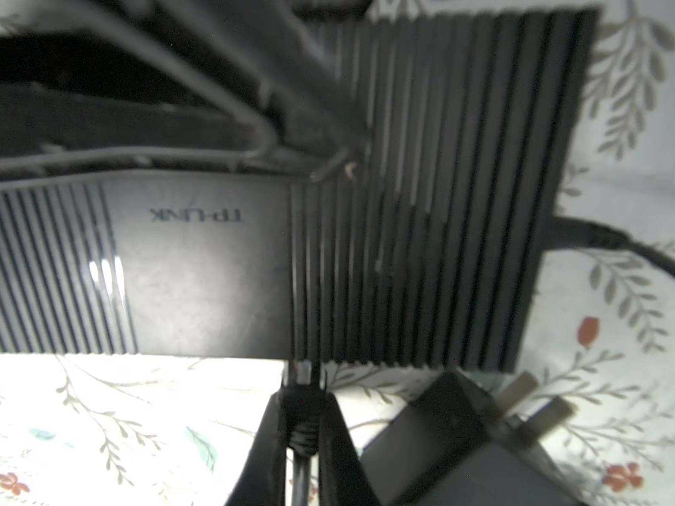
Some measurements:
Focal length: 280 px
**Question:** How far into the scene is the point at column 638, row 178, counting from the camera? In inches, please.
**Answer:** 3.4 inches

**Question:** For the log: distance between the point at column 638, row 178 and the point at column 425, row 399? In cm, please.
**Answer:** 8.4 centimetres

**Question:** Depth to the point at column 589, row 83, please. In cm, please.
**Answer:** 7.7 centimetres

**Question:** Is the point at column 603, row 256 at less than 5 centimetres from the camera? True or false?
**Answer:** false

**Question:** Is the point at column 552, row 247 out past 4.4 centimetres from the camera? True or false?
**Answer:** true

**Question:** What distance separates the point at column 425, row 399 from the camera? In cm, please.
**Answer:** 10.2 centimetres

